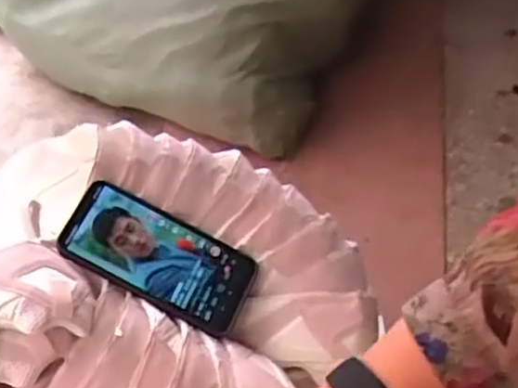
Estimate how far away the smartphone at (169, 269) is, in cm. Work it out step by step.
Opposite edges: (73, 212), (243, 304)
Actual size across the view ≈ 16.6 cm
Apparent size = sqrt((243 - 73)^2 + (304 - 212)^2) = 193 px
Focal length ≈ 700 px
Distance = focal length * actual size / apparent size = 700 * 16.6 / 193 = 60.2 cm
